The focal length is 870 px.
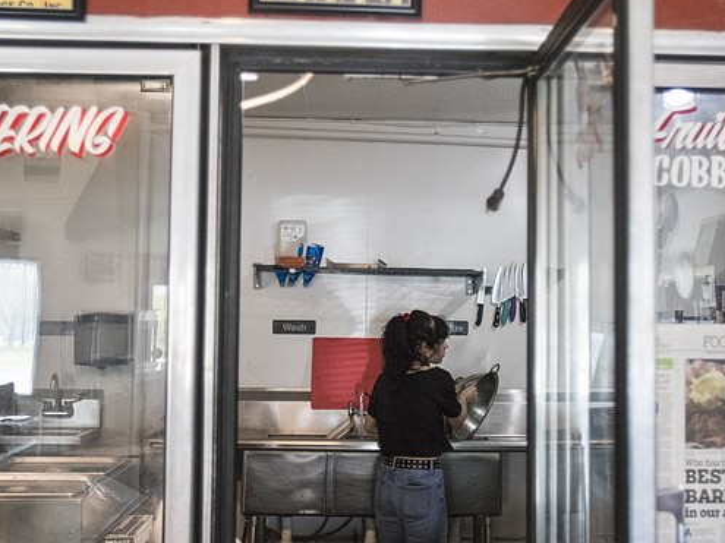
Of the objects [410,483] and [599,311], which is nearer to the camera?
[599,311]

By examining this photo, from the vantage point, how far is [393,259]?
580 cm

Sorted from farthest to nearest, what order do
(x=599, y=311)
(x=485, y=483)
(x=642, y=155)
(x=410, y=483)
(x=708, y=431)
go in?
(x=485, y=483), (x=410, y=483), (x=708, y=431), (x=599, y=311), (x=642, y=155)

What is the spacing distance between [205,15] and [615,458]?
140 cm

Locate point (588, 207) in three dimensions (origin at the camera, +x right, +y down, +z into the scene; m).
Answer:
(0.47, -0.13, 1.80)

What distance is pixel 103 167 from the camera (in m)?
2.17

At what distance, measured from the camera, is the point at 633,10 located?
4.56 feet

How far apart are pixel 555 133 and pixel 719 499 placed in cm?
96

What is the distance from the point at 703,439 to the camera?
6.72 feet

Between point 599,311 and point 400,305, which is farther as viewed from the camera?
point 400,305

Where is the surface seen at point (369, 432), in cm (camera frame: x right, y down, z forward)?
(5, 102, 555)

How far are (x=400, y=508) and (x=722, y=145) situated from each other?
2.79 m

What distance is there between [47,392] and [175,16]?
97 centimetres

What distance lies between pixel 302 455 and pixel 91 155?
3.31m

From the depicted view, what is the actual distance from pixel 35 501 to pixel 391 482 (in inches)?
96.9

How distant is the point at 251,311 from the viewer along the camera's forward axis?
5.79 metres

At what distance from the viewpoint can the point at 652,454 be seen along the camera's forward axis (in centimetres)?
139

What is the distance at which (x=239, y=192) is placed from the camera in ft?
7.01

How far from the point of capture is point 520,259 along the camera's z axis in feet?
19.0

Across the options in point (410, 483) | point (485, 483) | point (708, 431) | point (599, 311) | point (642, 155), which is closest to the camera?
point (642, 155)

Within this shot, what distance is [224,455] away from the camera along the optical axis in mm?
2059

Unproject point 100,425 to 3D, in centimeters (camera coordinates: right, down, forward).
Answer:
(-65, 38, 222)

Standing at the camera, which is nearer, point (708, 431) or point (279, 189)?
point (708, 431)
